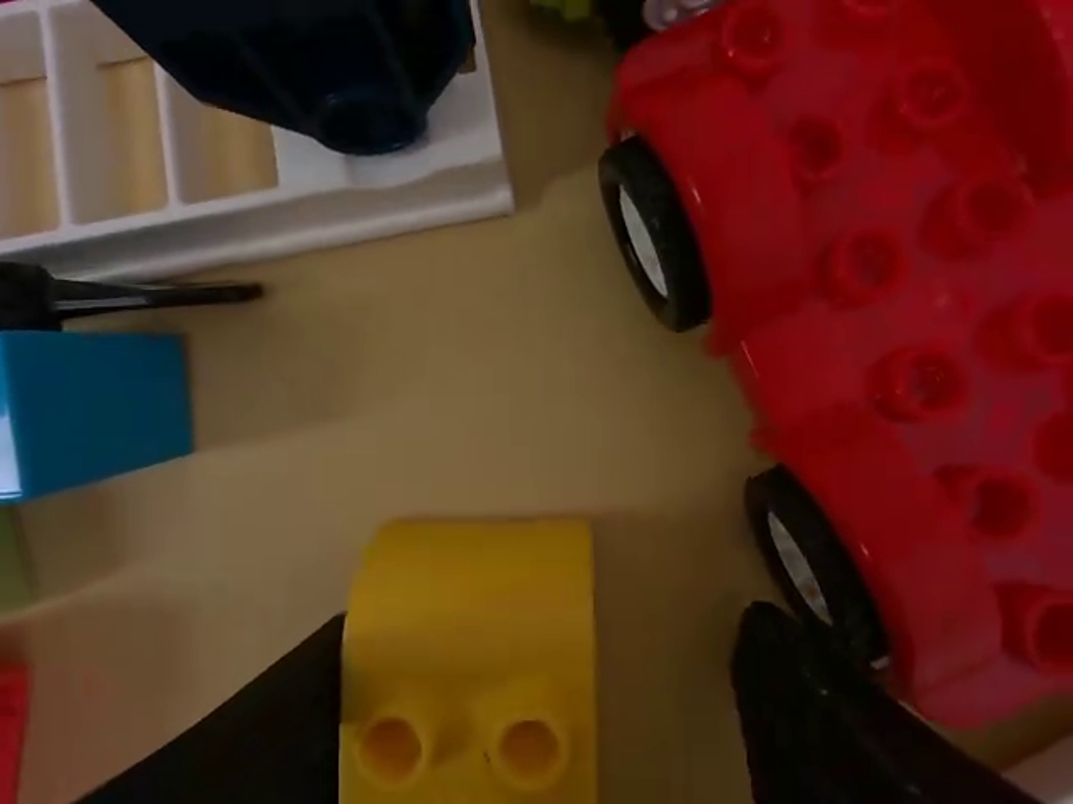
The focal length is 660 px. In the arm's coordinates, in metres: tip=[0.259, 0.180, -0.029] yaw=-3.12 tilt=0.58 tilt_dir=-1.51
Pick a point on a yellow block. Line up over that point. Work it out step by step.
Yellow block: pixel (473, 672)
Going straight down, the gripper lands at: (554, 645)
Error right in the picture ≈ -0.010 m
Error up in the picture ≈ 0.000 m
Picture right, in the arm's axes = (cos(yaw), sin(yaw)) = (cos(-3.12), sin(-3.12)) = (-1.000, -0.022)
Picture up, in the arm's axes = (-sin(yaw), cos(yaw)) = (0.022, -1.000)
Move = error right × picture right + error up × picture up = -0.010 × (-1.000, -0.022) + 0.000 × (0.022, -1.000) = (0.010, 0.000) m
Goal = tip + move = (0.259, 0.180) + (0.010, 0.000) = (0.269, 0.180) m
Length of the move = √(0.010² + 0.000²) = 0.010 m
Lined up to begin with (within 0.02 m)? 0.010 < 0.02, so yes
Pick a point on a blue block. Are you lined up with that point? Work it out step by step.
Blue block: pixel (101, 411)
Going straight down, the gripper lands at: (554, 645)
Error right in the picture ≈ -0.059 m
Error up in the picture ≈ 0.033 m
Picture right, in the arm's axes = (cos(yaw), sin(yaw)) = (cos(-3.12), sin(-3.12)) = (-1.000, -0.022)
Picture up, in the arm's axes = (-sin(yaw), cos(yaw)) = (0.022, -1.000)
Move = error right × picture right + error up × picture up = -0.059 × (-1.000, -0.022) + 0.033 × (0.022, -1.000) = (0.060, -0.032) m
Goal = tip + move = (0.259, 0.180) + (0.060, -0.032) = (0.319, 0.148) m
Length of the move = √(0.060² + (-0.032)²) = 0.068 m
Lined up (within 0.02 m)? 0.068 ≥ 0.02, so no
